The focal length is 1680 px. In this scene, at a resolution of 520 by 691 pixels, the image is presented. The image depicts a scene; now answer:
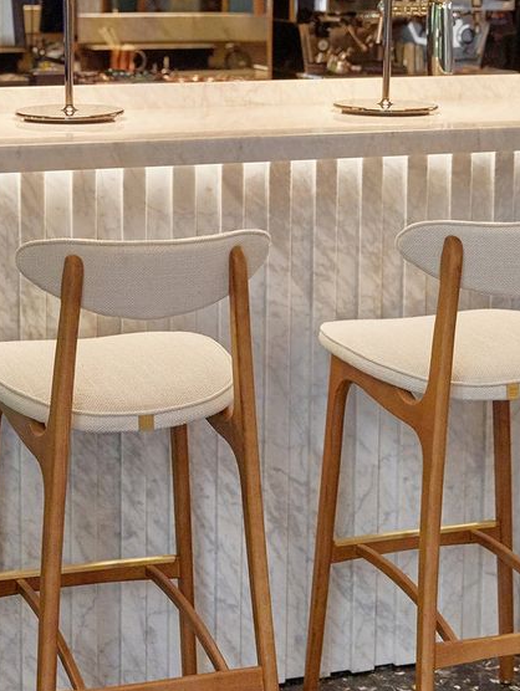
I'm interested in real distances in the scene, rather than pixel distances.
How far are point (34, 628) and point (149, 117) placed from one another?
102cm

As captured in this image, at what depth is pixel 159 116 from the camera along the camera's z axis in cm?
335

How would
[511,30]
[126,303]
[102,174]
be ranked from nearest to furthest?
1. [126,303]
2. [102,174]
3. [511,30]

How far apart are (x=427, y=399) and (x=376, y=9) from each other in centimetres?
314

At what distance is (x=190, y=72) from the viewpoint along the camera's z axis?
5.61 metres

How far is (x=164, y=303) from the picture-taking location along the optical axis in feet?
8.27

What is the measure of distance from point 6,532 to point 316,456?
618mm

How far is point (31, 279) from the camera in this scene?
254 cm

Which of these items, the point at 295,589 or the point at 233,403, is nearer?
the point at 233,403

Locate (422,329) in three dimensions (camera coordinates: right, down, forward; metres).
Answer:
(0.29, -0.03, 2.99)

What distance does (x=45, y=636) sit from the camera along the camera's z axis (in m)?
2.55

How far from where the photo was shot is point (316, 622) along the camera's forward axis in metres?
3.19

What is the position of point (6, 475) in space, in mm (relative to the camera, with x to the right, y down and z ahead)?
(-462, 237, 3055)

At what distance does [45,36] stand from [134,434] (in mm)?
2635

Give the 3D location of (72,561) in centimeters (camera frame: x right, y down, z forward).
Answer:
(-35, 40, 313)

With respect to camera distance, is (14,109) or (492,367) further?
(14,109)

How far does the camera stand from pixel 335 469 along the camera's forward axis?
3.10 m

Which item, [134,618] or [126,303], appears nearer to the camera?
[126,303]

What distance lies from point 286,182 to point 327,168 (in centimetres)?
9

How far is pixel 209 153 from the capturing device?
2.97 m

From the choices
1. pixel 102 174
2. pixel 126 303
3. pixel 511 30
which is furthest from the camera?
pixel 511 30

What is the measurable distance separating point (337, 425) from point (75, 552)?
21.5 inches

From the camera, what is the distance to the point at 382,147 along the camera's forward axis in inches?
121
